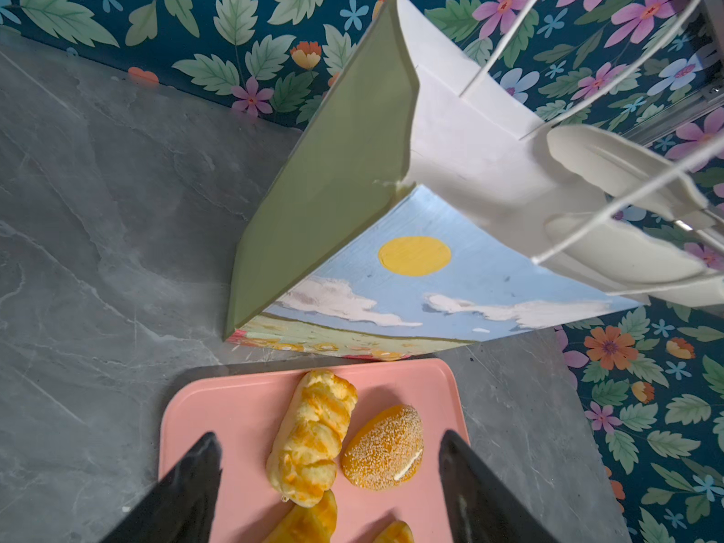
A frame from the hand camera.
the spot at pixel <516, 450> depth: 51.6 centimetres
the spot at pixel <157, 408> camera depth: 24.7 centimetres
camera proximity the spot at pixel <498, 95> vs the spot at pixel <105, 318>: the spot at pixel <498, 95>
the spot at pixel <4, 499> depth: 18.0 centimetres
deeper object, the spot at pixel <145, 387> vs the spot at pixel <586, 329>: the spot at pixel <586, 329>
